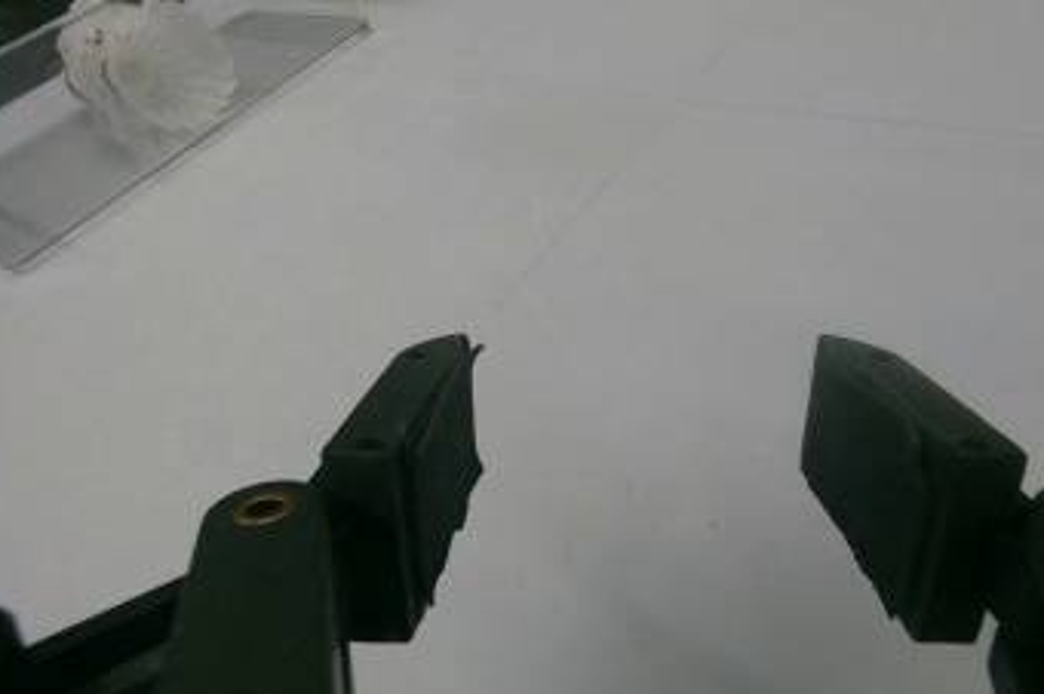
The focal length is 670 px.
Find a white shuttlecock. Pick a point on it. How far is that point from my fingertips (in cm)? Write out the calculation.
Where the fingertips would meet: pixel (641, 407), depth ≈ 11.2 cm
White shuttlecock: pixel (148, 62), depth ≈ 35.3 cm
Forward = object depth - fingertip depth = 35.3 - 11.2 = 24.1 cm
Right of the fingertips ≈ -24.3 cm
Down from the fingertips ≈ -16.9 cm
Total distance = √(forward² + right² + down²) = √(24.1² + (-24.3)² + (-16.9)²) = 38.2 cm
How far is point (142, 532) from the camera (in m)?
0.20
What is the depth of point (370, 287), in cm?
24.8
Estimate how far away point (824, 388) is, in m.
0.10
